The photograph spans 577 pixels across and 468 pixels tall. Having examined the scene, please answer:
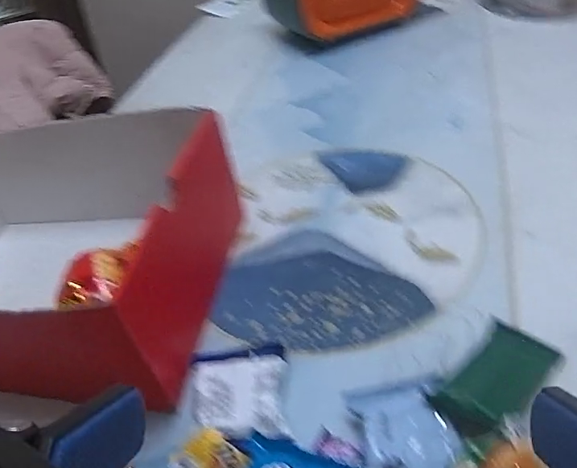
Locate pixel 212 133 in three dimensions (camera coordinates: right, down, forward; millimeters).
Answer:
(-58, -76, 447)

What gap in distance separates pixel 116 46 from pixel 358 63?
35.92 inches

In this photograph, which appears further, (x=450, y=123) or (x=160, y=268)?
(x=450, y=123)

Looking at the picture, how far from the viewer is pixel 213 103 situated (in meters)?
0.70

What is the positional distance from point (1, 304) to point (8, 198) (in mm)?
122

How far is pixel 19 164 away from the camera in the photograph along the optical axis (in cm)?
52.9

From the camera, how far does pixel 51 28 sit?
1159 millimetres

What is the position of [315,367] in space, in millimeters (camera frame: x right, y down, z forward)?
(17, 86, 381)

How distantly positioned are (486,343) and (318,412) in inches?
4.41

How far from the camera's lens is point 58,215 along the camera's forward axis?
56.0 cm

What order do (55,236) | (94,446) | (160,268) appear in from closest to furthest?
(94,446), (160,268), (55,236)

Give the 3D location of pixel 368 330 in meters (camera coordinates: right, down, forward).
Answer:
(0.053, 0.064, 0.396)

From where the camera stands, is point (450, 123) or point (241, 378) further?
point (450, 123)

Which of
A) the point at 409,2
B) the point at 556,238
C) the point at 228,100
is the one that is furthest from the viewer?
the point at 409,2

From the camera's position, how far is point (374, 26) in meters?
0.76

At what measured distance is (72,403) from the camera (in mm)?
392

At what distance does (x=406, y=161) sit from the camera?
0.54m

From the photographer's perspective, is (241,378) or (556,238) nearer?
(241,378)

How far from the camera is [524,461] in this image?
26.5 centimetres

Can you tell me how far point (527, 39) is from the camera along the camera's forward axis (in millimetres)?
703

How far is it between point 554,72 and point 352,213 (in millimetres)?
328

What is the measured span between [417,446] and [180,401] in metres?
0.16

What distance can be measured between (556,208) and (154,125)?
333 mm
